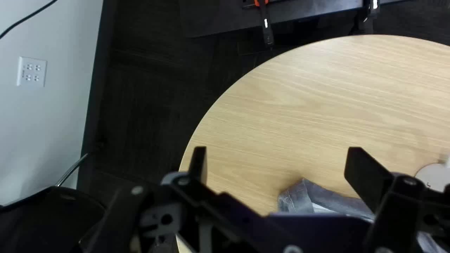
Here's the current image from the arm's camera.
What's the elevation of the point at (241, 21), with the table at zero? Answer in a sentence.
It's 2.7cm up.
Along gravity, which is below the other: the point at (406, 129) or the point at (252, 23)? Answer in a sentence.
It's the point at (406, 129).
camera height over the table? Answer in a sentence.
It's 63.5cm up.
